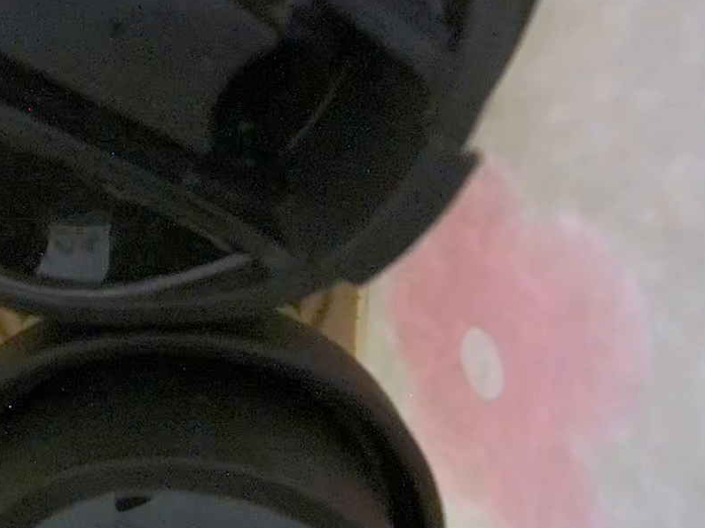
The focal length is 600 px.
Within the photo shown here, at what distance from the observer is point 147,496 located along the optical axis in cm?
6.7

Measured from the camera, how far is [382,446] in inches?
3.66

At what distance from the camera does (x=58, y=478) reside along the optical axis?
64 mm

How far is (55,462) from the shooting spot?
65 millimetres

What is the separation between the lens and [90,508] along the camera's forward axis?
66mm
